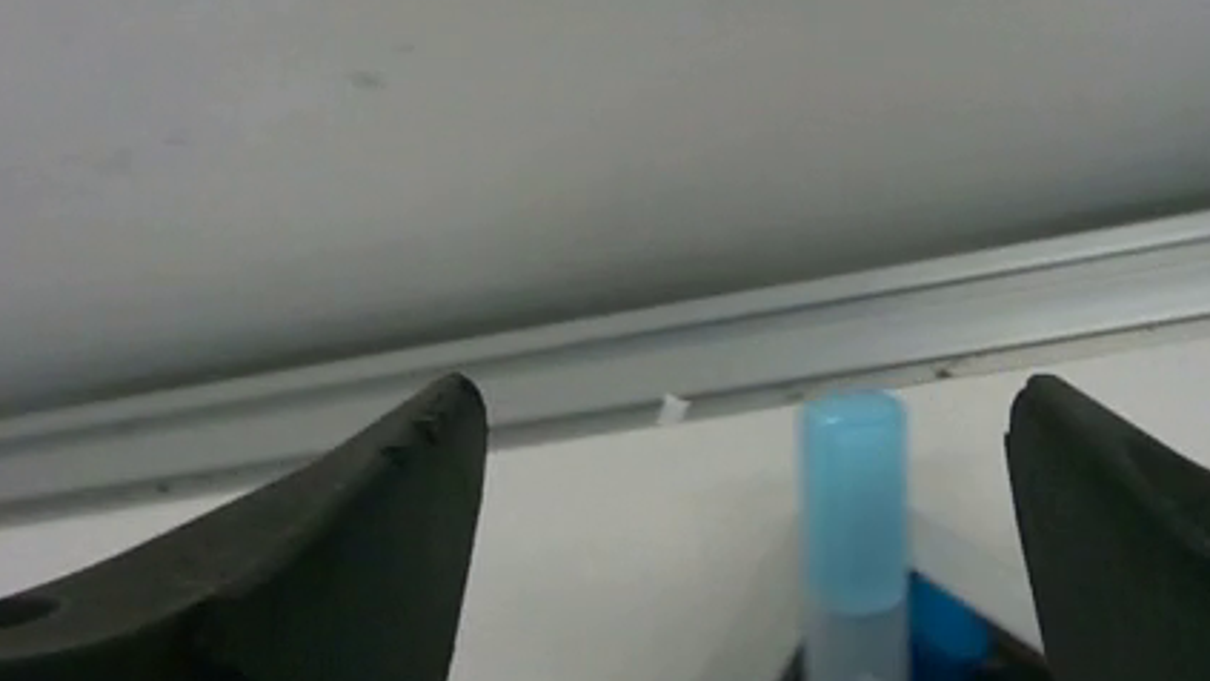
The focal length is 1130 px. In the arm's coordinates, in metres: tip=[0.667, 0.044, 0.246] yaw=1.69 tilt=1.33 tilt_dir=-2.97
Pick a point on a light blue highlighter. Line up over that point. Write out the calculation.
Light blue highlighter: at (851, 439)
Where the gripper would land: (872, 555)
Error right in the image ≈ 0.000 m
Error up in the image ≈ 0.021 m
Image right, in the arm's axes = (cos(yaw), sin(yaw)) = (cos(1.69), sin(1.69)) = (-0.119, 0.993)
Image up, in the arm's axes = (-sin(yaw), cos(yaw)) = (-0.993, -0.119)
Move = error right × image right + error up × image up = 0.000 × (-0.119, 0.993) + 0.021 × (-0.993, -0.119) = (-0.021, -0.002) m
Target = tip + move = (0.667, 0.044) + (-0.021, -0.002) = (0.646, 0.042) m
Distance to move = √((-0.021)² + (-0.002)²) = 0.021 m
Already lined up (within 0.02 m)? 0.021 ≥ 0.02, so no
